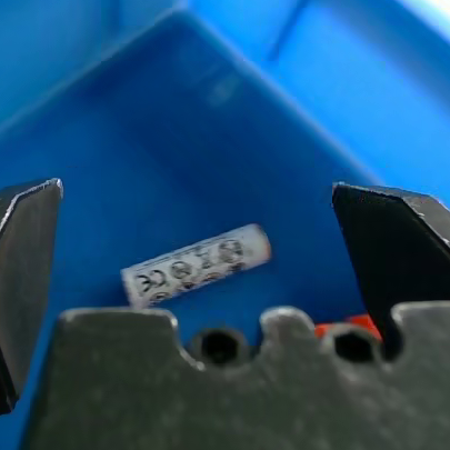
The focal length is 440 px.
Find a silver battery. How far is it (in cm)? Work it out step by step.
Location: (197, 266)
Edges: (125, 291), (267, 240)
Size in the image = √((267 - 125)² + (291 - 240)²) = 151 px
Real size ≈ 6.0 cm
Distance = focal length · real size / size in the image = 440 · 6.0 / 151 = 17.5 cm
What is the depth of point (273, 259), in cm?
17.8
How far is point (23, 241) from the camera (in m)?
0.075
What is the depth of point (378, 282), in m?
0.085
